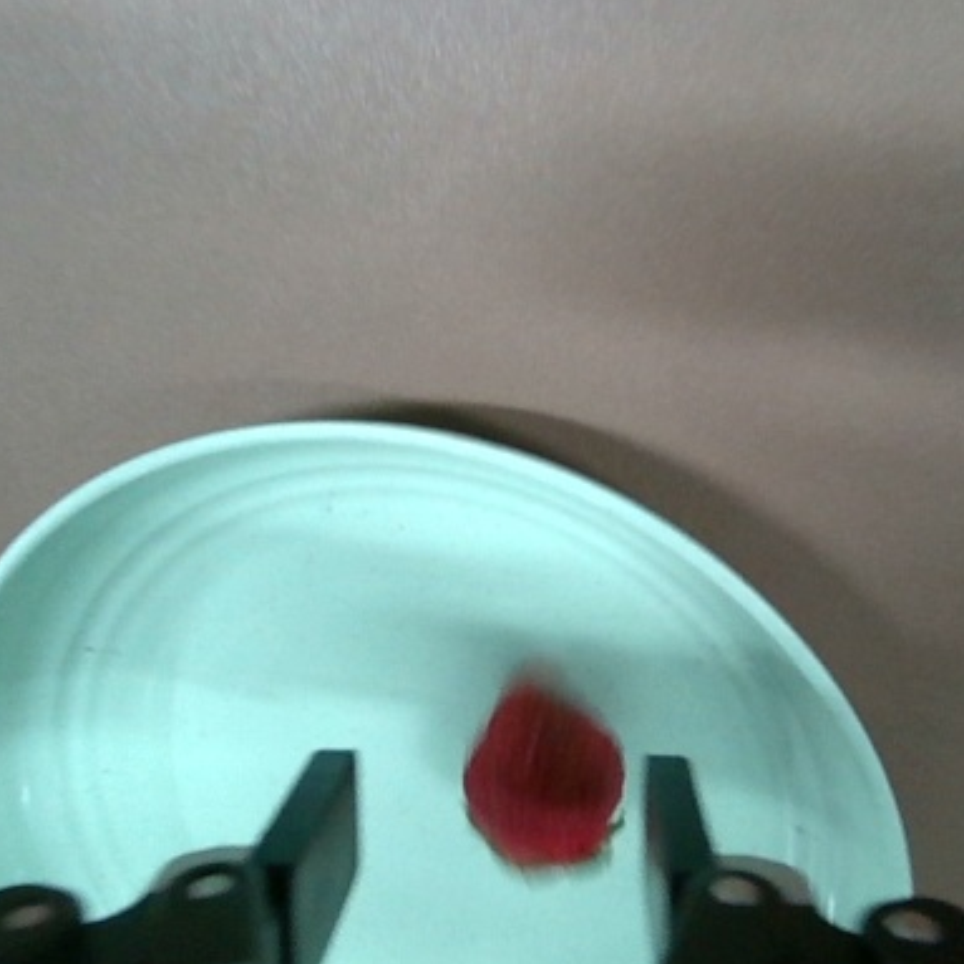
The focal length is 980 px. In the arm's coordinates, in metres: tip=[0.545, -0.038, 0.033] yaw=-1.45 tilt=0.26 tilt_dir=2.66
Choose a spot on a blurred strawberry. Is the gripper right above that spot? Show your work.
Blurred strawberry: pixel (547, 779)
Spot straight below the gripper: (497, 842)
Offset right in the image ≈ 0.009 m
Offset up in the image ≈ 0.014 m
Image right, in the arm's axes = (cos(yaw), sin(yaw)) = (cos(-1.45), sin(-1.45)) = (0.121, -0.993)
Image up, in the arm's axes = (-sin(yaw), cos(yaw)) = (0.993, 0.121)
Move = offset right × image right + offset up × image up = 0.009 × (0.121, -0.993) + 0.014 × (0.993, 0.121) = (0.015, -0.007) m
Goal = tip + move = (0.545, -0.038) + (0.015, -0.007) = (0.560, -0.045) m
Distance to move = √(0.015² + (-0.007)²) = 0.017 m
Lined up (within 0.02 m)? 0.017 < 0.02, so yes
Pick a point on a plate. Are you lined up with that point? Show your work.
Plate: pixel (174, 615)
Spot straight below the gripper: (497, 842)
Offset right in the image ≈ -0.075 m
Offset up in the image ≈ 0.021 m
Image right, in the arm's axes = (cos(yaw), sin(yaw)) = (cos(-1.45), sin(-1.45)) = (0.121, -0.993)
Image up, in the arm's axes = (-sin(yaw), cos(yaw)) = (0.993, 0.121)
Move = offset right × image right + offset up × image up = -0.075 × (0.121, -0.993) + 0.021 × (0.993, 0.121) = (0.012, 0.077) m
Goal = tip + move = (0.545, -0.038) + (0.012, 0.077) = (0.557, 0.039) m
Distance to move = √(0.012² + 0.077²) = 0.078 m
Lined up (within 0.02 m)? 0.078 ≥ 0.02, so no
